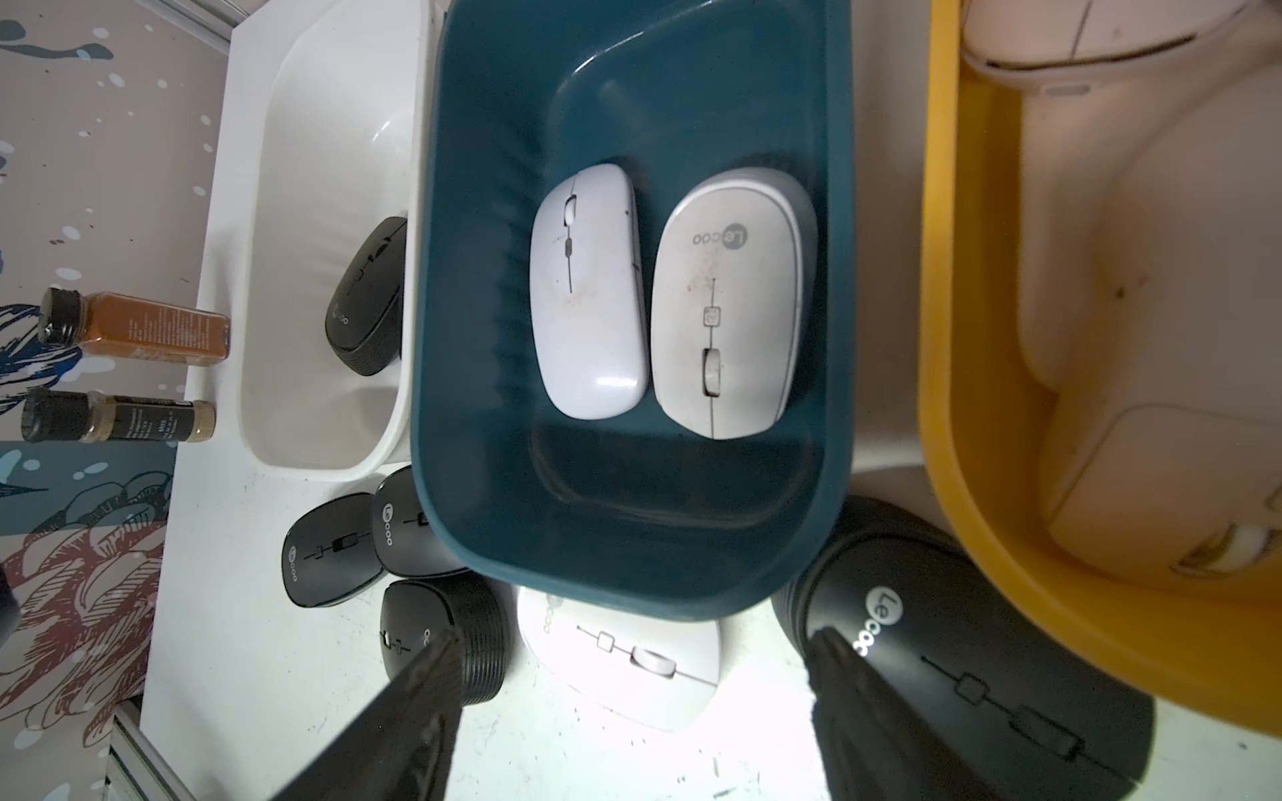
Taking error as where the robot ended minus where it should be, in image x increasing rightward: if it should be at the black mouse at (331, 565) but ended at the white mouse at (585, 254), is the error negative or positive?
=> positive
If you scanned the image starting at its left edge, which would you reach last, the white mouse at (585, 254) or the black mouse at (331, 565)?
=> the white mouse
